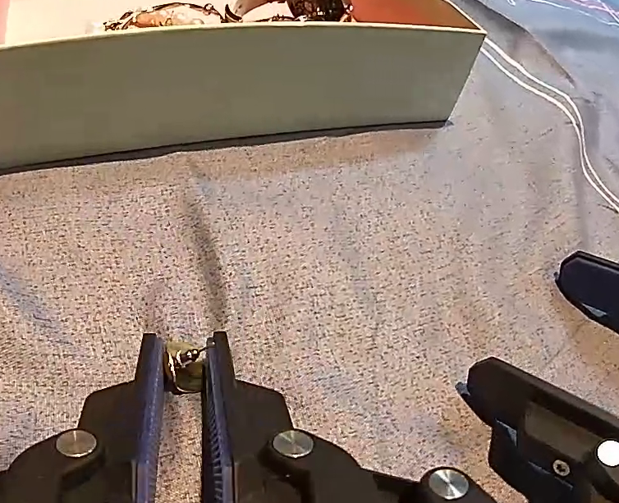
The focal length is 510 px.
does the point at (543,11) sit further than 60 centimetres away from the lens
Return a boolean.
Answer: False
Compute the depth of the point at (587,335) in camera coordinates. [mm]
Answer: 159 millimetres.
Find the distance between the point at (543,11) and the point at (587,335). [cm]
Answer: 29.8 centimetres.
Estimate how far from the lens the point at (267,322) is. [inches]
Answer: 5.3 inches.
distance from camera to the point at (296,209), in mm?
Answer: 164 millimetres.
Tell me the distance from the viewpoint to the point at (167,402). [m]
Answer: 0.115 metres.
